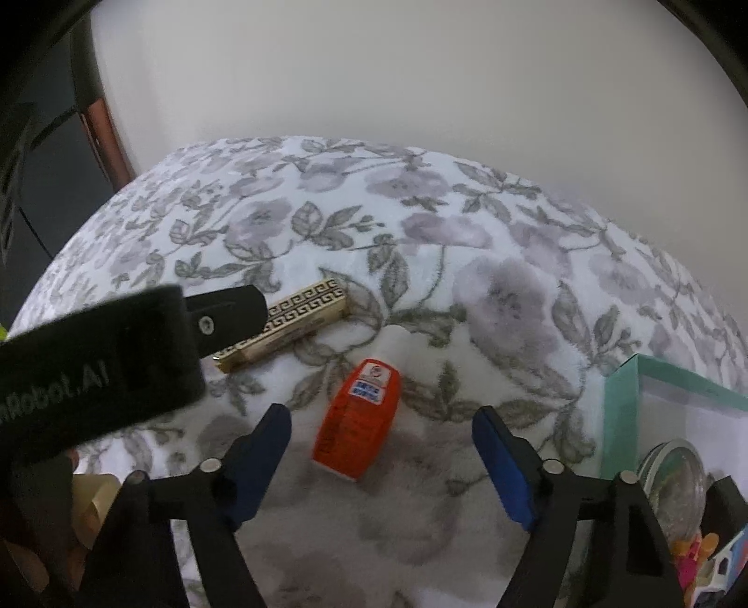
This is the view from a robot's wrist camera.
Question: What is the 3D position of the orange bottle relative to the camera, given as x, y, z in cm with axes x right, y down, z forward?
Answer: -0.8, 3.5, 11.0

